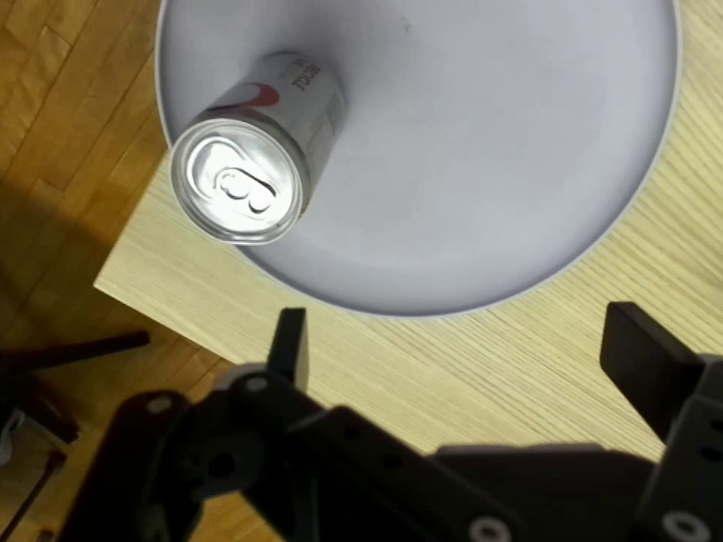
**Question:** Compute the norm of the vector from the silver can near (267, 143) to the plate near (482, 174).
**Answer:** 14.8 centimetres

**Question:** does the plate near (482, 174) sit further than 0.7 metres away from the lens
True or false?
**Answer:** false

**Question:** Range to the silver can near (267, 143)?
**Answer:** 20.8 centimetres

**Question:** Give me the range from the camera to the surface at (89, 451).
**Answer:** 181.5 centimetres

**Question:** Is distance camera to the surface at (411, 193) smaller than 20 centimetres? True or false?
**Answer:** false

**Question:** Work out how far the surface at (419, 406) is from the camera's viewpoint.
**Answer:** 42.2 centimetres

